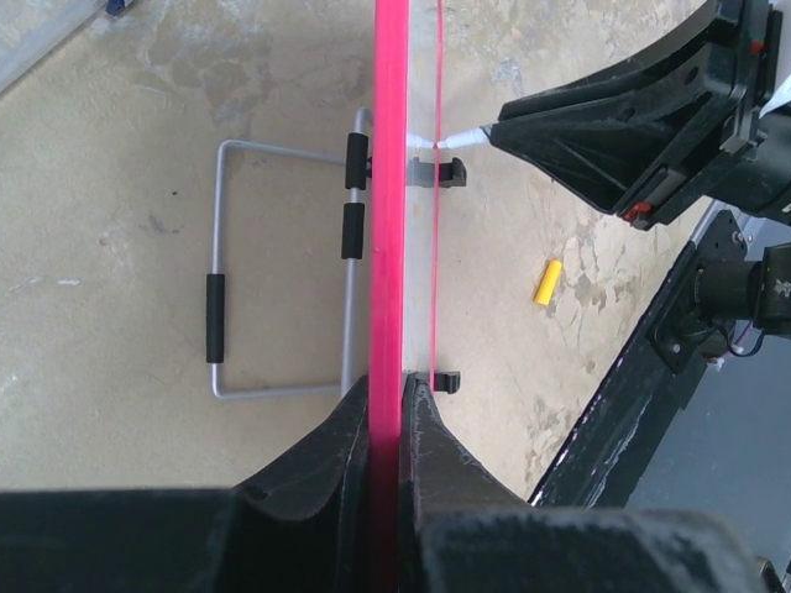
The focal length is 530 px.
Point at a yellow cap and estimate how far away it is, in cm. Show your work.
Pixel: (551, 274)
Endpoints: (540, 304), (557, 260)
Span in the image = √((557 − 540)² + (304 − 260)²) = 47 px
True span ≈ 4.2 cm
Distance from the camera = focal length × true span / span in the image = 530 × 4.2 / 47 = 47.4 cm
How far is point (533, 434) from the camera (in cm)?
47.0
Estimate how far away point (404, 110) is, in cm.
10.0
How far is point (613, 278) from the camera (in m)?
0.52
